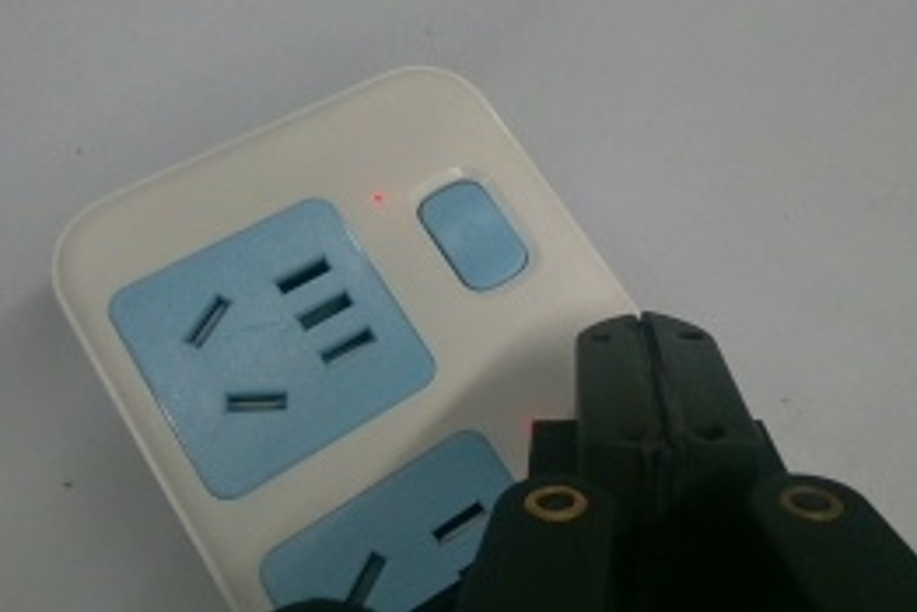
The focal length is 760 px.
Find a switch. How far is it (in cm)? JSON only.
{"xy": [470, 229], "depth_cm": 12.0}
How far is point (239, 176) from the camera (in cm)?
11.4
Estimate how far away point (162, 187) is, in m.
0.111
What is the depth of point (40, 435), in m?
0.125
